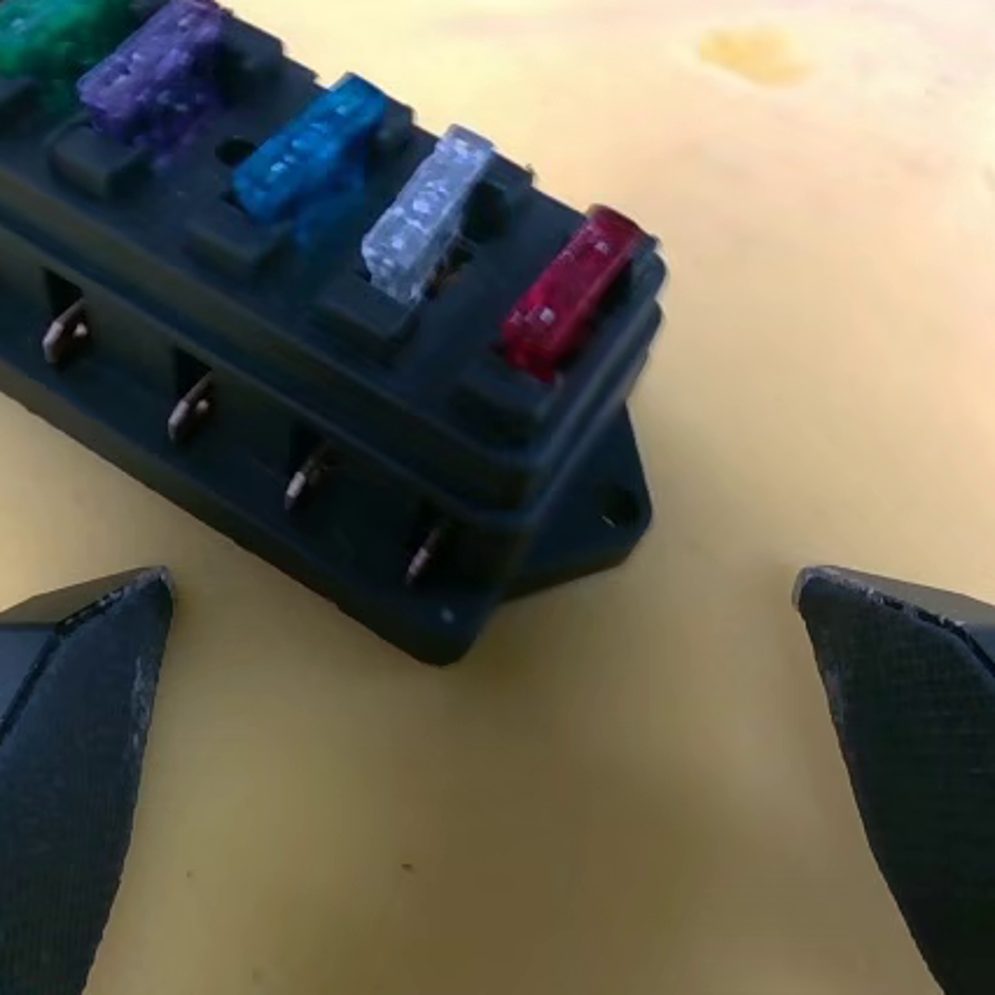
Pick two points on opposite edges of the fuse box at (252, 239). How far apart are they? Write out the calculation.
True size ≈ 4.9 cm
Endpoints: (111, 458), (359, 76)
Size in pixels = √((359 - 111)² + (458 - 76)²) = 455 px
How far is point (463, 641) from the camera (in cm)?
9.5
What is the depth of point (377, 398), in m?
0.085
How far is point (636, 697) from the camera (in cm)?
10.2
